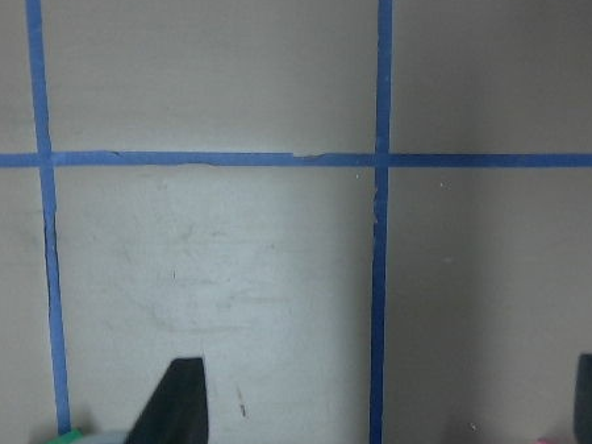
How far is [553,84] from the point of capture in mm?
420

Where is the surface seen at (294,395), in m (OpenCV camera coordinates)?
(-0.001, 0.133, 0.474)

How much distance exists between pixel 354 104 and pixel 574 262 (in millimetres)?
200

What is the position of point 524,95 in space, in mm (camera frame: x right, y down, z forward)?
(161, -89, 423)

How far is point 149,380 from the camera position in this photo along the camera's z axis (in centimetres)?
47.9

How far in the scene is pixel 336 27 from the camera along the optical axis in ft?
1.388

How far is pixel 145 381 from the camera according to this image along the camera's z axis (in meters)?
0.479

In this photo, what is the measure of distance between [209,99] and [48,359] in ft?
0.760

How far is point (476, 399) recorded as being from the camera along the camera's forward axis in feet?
1.527

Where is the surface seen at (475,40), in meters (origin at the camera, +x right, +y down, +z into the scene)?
(0.124, -0.126, 0.418)

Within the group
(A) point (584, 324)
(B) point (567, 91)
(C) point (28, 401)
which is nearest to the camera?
(B) point (567, 91)

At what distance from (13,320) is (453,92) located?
1.192 ft

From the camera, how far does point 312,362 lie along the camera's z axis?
0.468 m

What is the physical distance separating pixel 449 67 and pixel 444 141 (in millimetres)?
51

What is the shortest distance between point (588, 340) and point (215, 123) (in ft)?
1.054

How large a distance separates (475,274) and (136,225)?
251 millimetres

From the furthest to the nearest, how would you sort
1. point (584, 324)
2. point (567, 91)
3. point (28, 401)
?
1. point (28, 401)
2. point (584, 324)
3. point (567, 91)

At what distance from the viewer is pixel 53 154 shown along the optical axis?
452 millimetres

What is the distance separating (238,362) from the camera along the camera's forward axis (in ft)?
1.549

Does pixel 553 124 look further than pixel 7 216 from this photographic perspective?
No

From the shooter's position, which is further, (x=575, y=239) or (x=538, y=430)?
(x=538, y=430)

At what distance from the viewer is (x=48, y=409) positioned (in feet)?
1.603
